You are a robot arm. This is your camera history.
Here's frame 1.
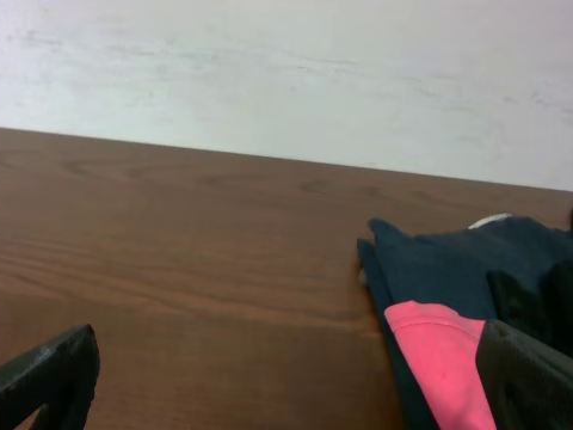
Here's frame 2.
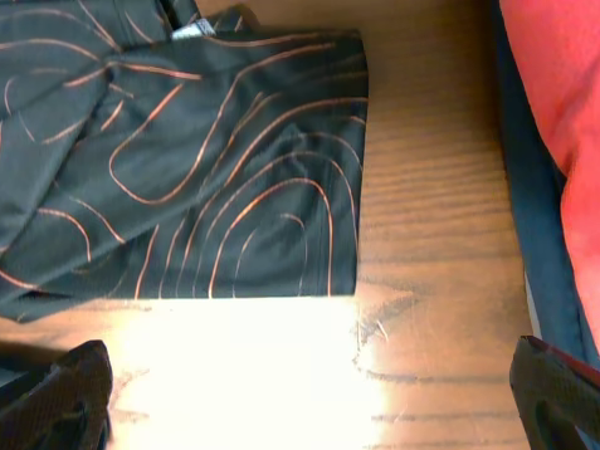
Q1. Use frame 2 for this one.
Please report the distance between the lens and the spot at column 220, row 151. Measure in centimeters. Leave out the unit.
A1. 20.7

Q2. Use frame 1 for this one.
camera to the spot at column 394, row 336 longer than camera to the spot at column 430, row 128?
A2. no

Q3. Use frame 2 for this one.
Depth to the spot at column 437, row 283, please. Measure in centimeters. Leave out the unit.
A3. 21.3

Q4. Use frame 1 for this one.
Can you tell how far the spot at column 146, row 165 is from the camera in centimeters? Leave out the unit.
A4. 54.8

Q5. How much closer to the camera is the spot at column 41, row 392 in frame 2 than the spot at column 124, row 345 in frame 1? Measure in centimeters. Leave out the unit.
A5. 21.4

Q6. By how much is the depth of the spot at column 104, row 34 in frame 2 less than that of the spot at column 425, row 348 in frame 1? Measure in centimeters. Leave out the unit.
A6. 5.7

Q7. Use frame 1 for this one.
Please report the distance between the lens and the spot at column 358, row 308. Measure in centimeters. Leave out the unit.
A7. 34.5

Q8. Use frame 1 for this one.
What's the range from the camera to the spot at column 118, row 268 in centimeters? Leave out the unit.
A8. 36.0

